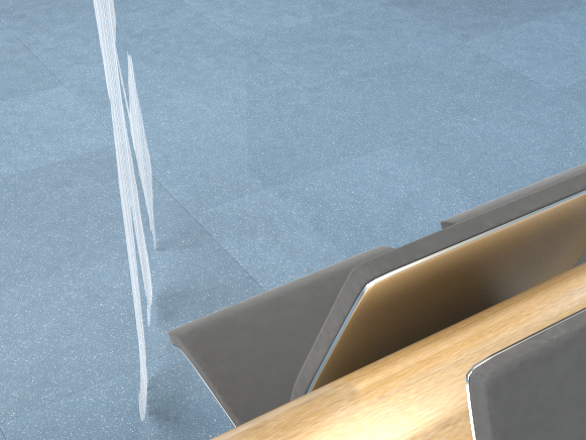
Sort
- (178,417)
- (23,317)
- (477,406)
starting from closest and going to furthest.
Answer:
(477,406) → (178,417) → (23,317)

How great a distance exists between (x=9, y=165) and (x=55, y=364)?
96 centimetres

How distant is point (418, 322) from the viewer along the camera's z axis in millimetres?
1174

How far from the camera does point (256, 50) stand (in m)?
3.54

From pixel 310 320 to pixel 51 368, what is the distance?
775 mm

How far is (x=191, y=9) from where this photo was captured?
12.7 ft

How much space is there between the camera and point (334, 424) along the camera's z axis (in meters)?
0.92

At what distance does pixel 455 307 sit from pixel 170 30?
2.73 meters

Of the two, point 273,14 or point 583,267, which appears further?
point 273,14

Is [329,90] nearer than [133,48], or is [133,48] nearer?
[329,90]

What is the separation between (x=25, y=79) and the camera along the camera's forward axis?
3.33m

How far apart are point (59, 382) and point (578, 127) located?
6.35 ft

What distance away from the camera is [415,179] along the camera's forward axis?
278 cm

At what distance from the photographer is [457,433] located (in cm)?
94

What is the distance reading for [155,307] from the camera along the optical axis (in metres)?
2.28

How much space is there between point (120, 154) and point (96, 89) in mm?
1580

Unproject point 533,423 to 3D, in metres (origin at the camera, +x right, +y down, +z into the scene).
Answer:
(0.24, 0.20, 0.87)

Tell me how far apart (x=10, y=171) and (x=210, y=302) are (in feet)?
3.02

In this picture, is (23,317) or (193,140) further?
(193,140)

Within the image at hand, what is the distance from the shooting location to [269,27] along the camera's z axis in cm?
372

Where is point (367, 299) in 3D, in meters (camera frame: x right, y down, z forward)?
(0.08, 0.09, 0.99)

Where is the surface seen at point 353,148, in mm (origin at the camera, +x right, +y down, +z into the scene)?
(197, -230, 2929)

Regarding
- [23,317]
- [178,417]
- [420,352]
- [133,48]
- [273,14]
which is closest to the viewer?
[420,352]
